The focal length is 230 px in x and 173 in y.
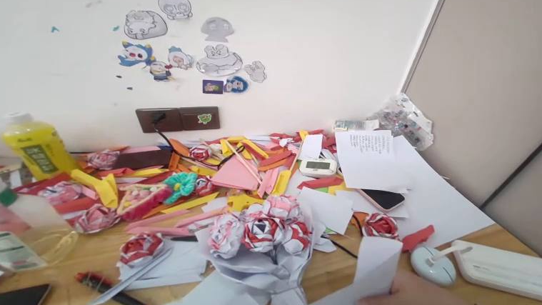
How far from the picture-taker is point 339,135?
597 millimetres

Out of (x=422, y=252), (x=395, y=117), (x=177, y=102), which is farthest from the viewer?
(x=395, y=117)

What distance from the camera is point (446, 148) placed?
53.3 centimetres

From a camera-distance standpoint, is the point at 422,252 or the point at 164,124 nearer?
the point at 422,252

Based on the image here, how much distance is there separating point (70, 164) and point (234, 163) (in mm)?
322

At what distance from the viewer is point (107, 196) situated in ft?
1.627

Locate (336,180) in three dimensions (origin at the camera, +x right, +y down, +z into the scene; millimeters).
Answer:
(144, 80, 517)

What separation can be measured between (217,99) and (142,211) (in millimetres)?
318

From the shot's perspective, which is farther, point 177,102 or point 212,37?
point 177,102

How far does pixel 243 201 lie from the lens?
478 mm

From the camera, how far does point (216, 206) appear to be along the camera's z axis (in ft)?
1.632

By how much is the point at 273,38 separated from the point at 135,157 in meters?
0.525

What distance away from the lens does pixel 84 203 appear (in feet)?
1.648

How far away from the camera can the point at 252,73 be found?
49.6 centimetres

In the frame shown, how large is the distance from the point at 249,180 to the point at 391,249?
0.320 meters

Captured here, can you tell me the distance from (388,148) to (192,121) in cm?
50.1

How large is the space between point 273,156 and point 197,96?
26.3cm

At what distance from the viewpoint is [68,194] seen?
1.659 ft

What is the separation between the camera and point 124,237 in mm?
466

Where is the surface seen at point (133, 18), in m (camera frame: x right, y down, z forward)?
(-0.245, -0.314, 0.379)

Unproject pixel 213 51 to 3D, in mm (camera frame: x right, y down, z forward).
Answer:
(-121, -275, 442)

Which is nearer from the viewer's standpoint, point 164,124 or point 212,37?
point 212,37

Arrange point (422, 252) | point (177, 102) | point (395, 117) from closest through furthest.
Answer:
1. point (422, 252)
2. point (177, 102)
3. point (395, 117)
